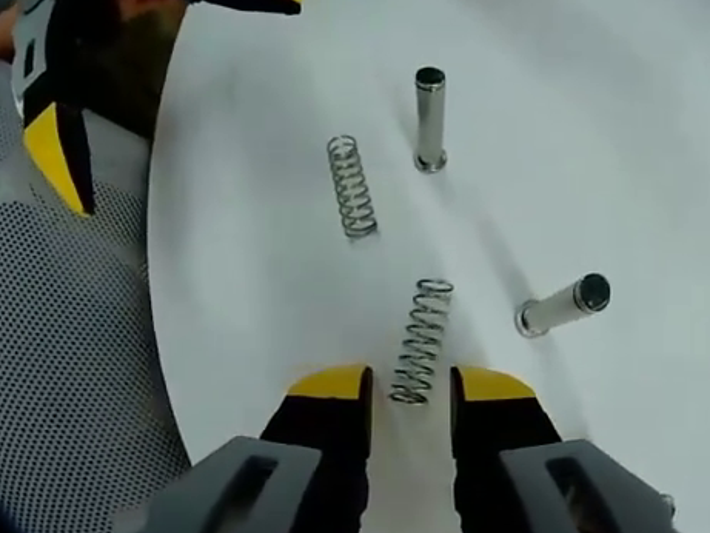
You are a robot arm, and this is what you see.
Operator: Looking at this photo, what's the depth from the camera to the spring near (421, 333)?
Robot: 131 millimeters.
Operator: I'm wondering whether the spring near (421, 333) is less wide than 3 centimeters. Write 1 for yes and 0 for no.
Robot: 1
